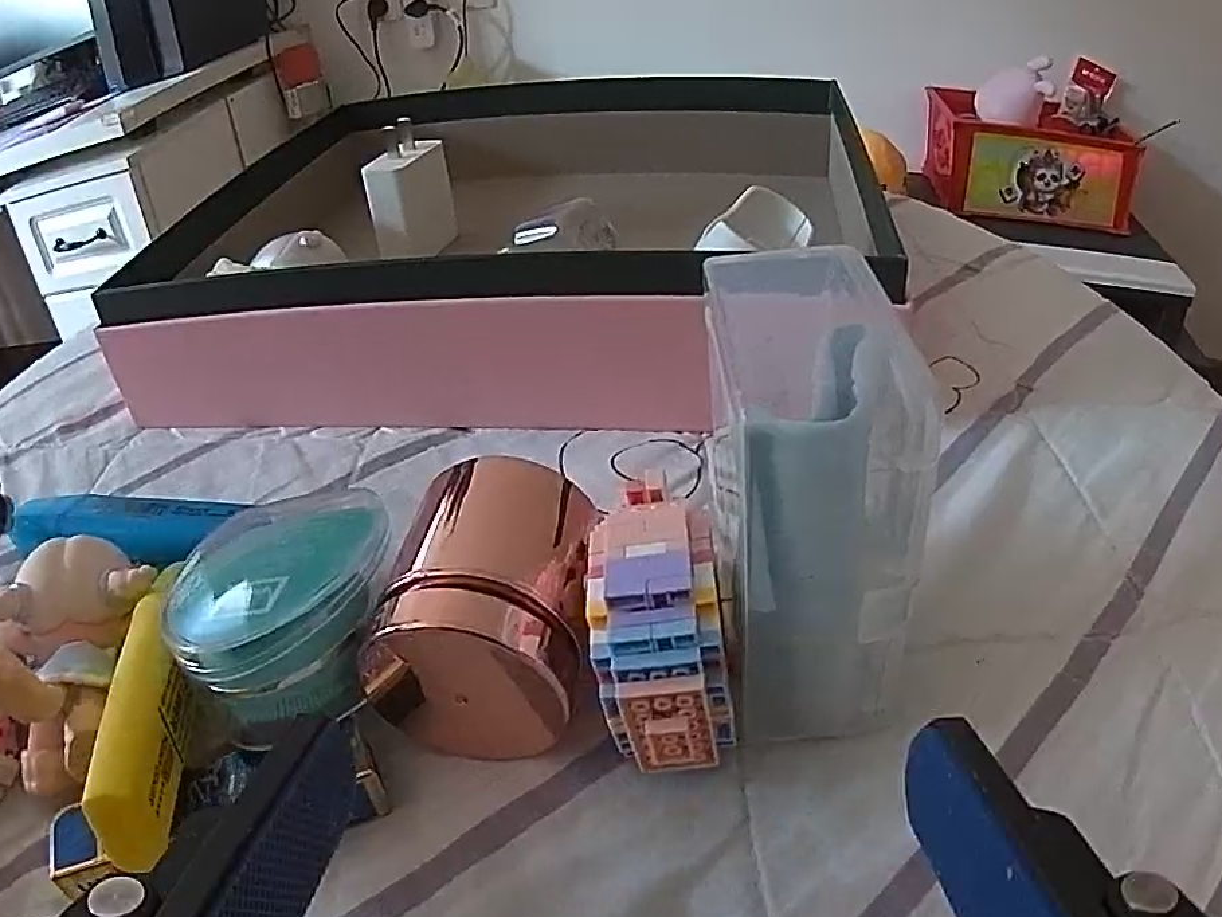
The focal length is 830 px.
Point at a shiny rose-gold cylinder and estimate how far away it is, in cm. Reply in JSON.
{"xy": [481, 627], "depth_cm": 15.1}
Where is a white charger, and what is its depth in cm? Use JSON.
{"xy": [410, 200], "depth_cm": 33.6}
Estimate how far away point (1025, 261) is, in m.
0.331
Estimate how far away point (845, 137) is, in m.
0.340
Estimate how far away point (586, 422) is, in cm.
25.8
